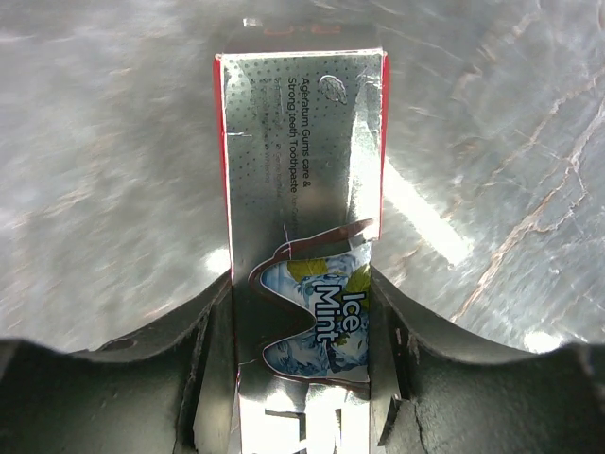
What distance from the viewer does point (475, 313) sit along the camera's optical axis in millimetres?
185

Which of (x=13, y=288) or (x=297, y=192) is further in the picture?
(x=13, y=288)

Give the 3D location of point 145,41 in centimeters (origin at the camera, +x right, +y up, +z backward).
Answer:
(-6.9, 8.0, -15.6)

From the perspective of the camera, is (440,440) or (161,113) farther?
(161,113)

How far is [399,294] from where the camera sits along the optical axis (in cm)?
10.9

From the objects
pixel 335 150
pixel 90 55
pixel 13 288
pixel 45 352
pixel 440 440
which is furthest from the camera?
pixel 13 288

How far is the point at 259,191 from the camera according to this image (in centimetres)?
11.0

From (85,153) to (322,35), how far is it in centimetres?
12.1

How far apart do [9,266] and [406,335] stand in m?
0.190

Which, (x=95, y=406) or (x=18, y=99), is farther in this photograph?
(x=18, y=99)

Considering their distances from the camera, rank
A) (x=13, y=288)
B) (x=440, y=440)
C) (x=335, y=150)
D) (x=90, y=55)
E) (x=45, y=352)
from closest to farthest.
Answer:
1. (x=45, y=352)
2. (x=440, y=440)
3. (x=335, y=150)
4. (x=90, y=55)
5. (x=13, y=288)

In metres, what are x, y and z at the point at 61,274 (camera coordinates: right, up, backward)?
(-0.119, -0.022, -0.177)

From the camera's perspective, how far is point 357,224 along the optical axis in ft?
0.367

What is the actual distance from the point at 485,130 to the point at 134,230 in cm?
16.8

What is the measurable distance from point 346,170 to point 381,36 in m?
0.084

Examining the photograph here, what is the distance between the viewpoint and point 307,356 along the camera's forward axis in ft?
0.391

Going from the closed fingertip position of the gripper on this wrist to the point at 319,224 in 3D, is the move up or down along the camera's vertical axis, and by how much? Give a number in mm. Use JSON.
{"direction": "up", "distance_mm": 20}

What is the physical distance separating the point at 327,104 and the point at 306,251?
0.043m

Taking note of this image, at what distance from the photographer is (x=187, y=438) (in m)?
0.076

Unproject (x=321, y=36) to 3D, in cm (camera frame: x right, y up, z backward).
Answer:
(0.4, 5.7, -10.9)

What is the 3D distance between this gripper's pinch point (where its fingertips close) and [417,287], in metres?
0.065

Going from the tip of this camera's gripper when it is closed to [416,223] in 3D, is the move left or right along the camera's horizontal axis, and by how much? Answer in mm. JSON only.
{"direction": "right", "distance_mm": 53}

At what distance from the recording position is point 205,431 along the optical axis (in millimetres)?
87

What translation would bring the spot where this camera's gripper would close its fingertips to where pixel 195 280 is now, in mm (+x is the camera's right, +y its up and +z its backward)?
(-53, -6, -29)

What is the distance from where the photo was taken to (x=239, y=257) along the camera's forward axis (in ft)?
0.374

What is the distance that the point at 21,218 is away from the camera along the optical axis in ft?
0.561

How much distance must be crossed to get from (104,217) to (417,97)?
15.3 cm
